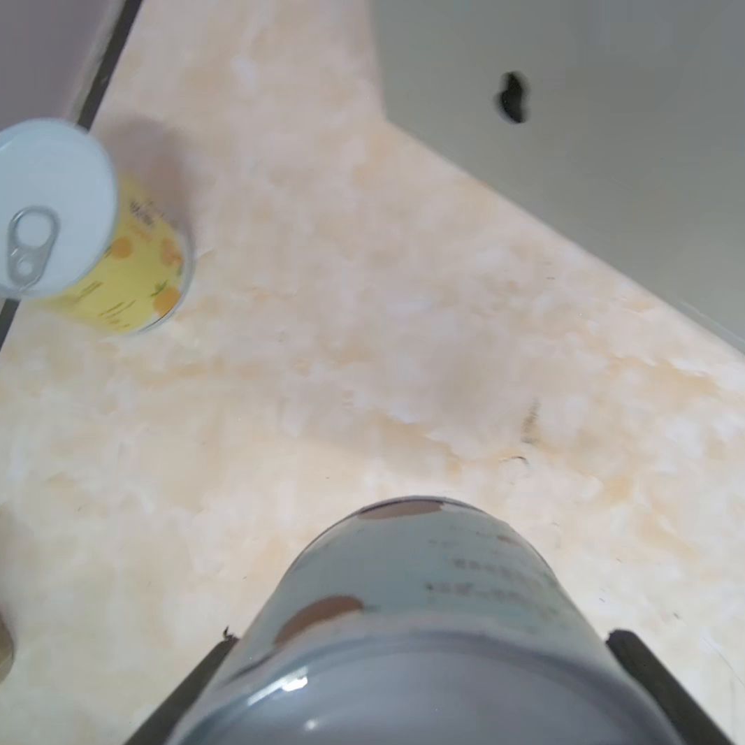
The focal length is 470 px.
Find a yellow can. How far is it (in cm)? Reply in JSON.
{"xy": [66, 237], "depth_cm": 20.1}
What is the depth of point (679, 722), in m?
0.069
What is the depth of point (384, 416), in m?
0.244
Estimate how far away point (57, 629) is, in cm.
24.0
